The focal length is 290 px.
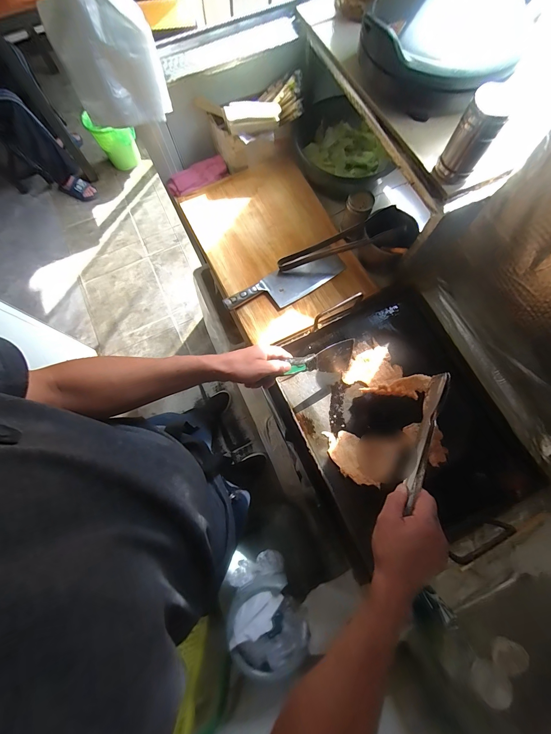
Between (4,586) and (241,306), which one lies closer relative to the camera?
(4,586)

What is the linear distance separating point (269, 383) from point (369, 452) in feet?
0.925

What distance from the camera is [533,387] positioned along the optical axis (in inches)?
24.96

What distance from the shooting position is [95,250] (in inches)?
71.55

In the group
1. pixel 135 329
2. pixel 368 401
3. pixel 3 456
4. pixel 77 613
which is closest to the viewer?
pixel 77 613

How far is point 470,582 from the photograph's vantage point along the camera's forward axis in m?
0.577

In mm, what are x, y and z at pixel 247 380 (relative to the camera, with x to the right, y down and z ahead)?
(-45, 23, 475)

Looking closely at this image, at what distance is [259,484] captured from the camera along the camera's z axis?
1.232 metres

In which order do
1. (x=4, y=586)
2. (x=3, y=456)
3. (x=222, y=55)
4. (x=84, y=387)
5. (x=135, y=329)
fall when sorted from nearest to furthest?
(x=4, y=586) → (x=3, y=456) → (x=84, y=387) → (x=222, y=55) → (x=135, y=329)

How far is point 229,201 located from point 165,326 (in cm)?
94.5

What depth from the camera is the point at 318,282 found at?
71.0cm

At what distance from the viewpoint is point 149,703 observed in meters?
0.203

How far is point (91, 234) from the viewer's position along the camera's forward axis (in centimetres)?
182.3

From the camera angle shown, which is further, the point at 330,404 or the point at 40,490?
the point at 330,404

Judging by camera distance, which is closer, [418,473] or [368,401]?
[418,473]

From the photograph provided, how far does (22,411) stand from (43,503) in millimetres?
99

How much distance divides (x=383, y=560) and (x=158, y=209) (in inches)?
81.72

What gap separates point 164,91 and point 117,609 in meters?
0.820

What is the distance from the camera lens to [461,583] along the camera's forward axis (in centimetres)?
57.5

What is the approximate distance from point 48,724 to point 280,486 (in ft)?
4.011

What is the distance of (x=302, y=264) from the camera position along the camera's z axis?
0.702m

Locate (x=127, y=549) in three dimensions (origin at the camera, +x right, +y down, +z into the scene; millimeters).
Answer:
(-129, 159, 252)

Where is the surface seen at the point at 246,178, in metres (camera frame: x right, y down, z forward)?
(-0.078, -0.513, 0.788)
